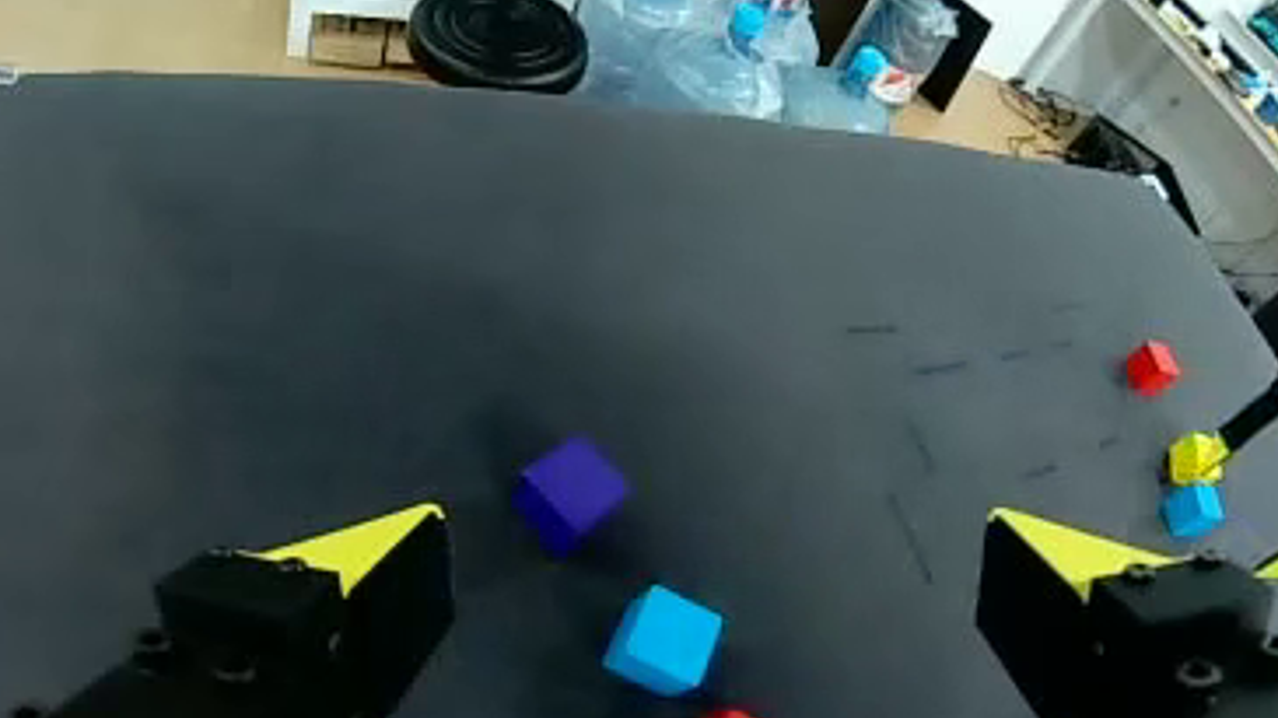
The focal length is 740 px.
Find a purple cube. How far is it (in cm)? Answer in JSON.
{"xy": [565, 495], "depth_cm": 25.4}
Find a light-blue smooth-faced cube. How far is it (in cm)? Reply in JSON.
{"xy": [1188, 506], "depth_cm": 40.8}
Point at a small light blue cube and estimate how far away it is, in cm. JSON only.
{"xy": [667, 635], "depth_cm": 23.1}
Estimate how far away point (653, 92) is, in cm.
130.9
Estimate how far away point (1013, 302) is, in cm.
51.4
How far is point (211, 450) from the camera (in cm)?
22.6
